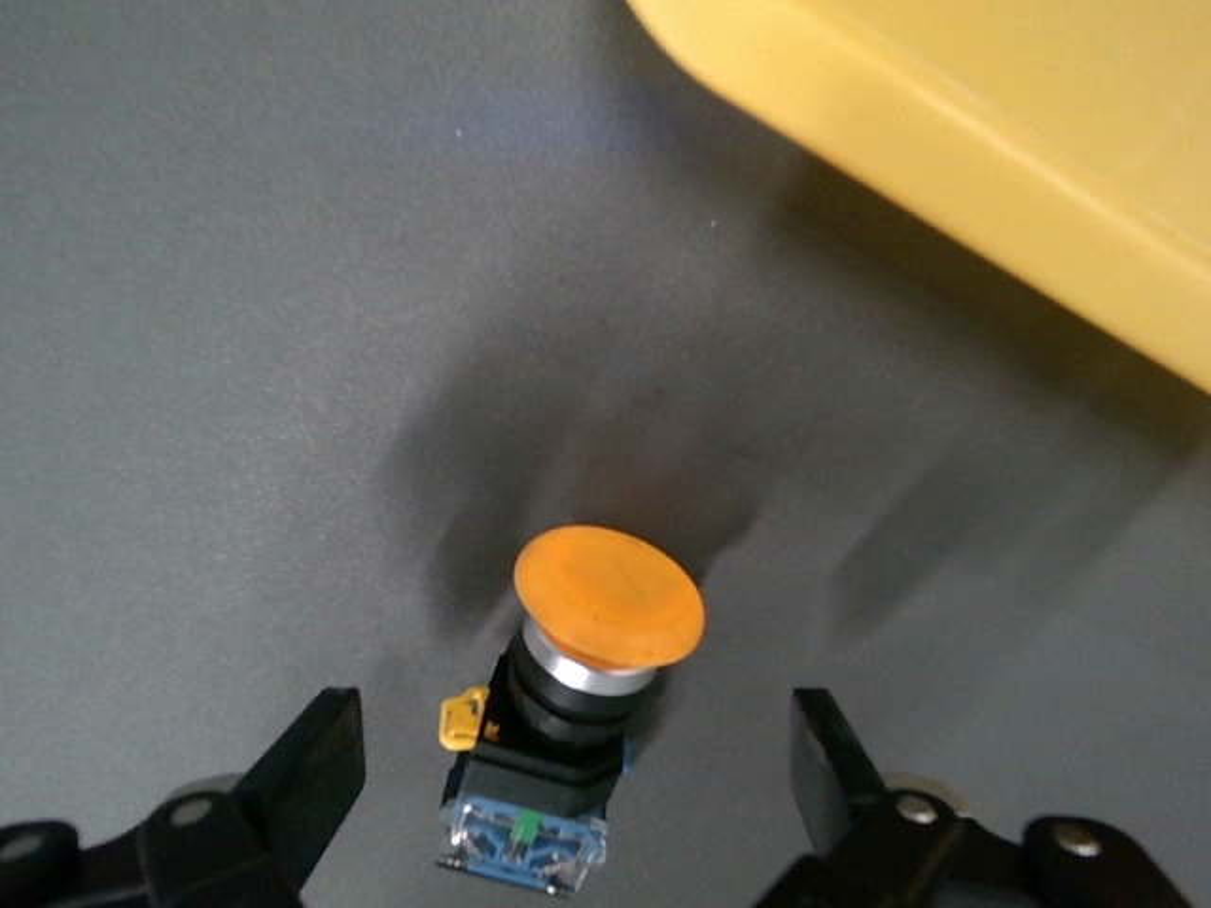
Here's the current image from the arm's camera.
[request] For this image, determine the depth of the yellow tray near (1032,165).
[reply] It's about 106 mm away.
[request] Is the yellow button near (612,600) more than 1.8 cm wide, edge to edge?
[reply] Yes.
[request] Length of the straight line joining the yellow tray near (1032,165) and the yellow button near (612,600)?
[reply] The distance is about 98 mm.
